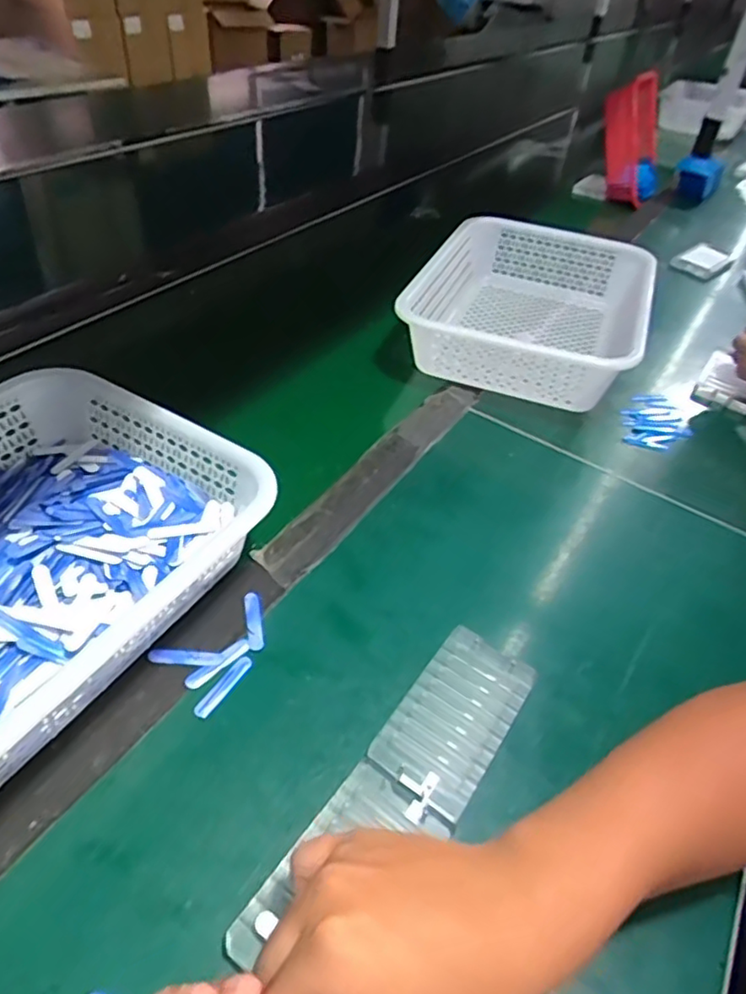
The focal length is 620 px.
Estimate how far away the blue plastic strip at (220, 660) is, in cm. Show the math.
Endpoints: (186, 687), (247, 642)
Physical span: about 5.3 cm
Span in the image = sqrt((247 - 186)^2 + (687 - 642)^2) = 76 px
Distance = focal length * physical span / span in the image = 620 * 5.3 / 76 = 43.2 cm
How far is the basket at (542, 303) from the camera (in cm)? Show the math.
Endpoints: (399, 295), (645, 349)
Physical span: about 31.9 cm
Span in the image = sqrt((645 - 399)^2 + (349 - 295)^2) = 252 px
Distance = focal length * physical span / span in the image = 620 * 31.9 / 252 = 78.5 cm
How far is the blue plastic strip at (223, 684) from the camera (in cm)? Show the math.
Endpoints: (249, 657), (196, 717)
Physical span: about 5.5 cm
Span in the image = sqrt((249 - 196)^2 + (717 - 657)^2) = 80 px
Distance = focal length * physical span / span in the image = 620 * 5.5 / 80 = 42.6 cm
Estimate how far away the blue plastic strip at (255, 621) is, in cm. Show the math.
Endpoints: (251, 592), (257, 651)
Physical span: about 4.4 cm
Span in the image = sqrt((257 - 251)^2 + (651 - 592)^2) = 59 px
Distance = focal length * physical span / span in the image = 620 * 4.4 / 59 = 46.2 cm
